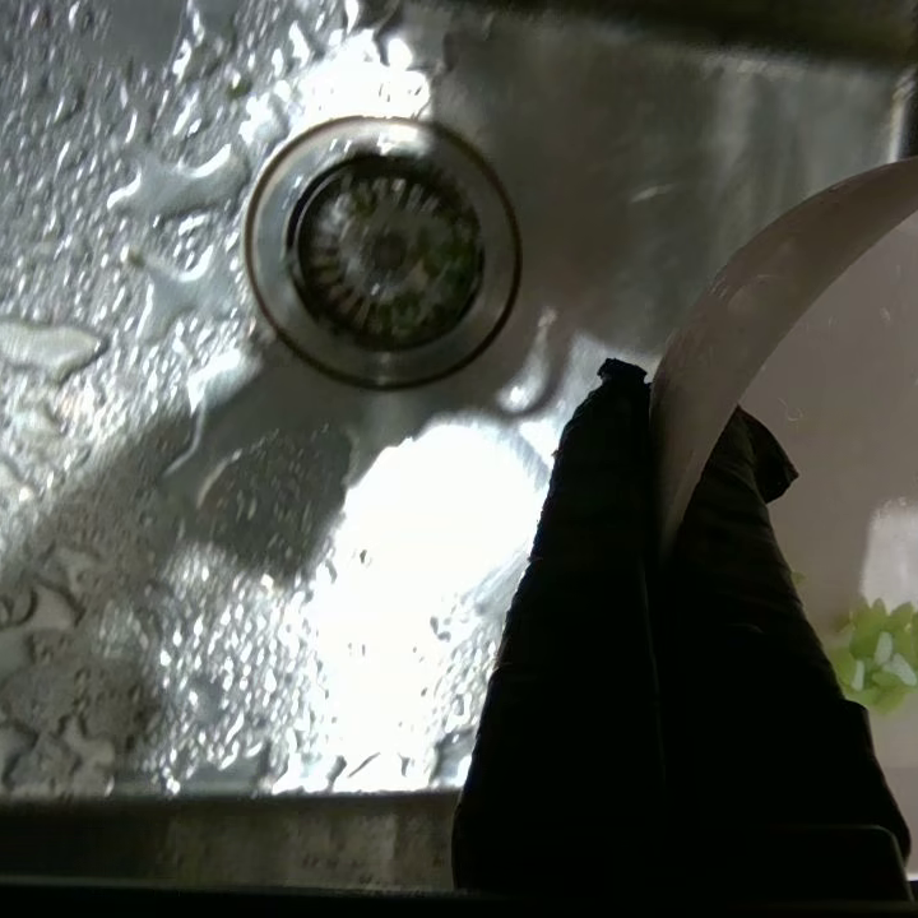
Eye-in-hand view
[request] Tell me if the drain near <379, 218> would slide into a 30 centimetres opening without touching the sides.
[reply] Yes.
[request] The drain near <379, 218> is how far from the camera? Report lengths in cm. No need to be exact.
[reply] About 36 centimetres.
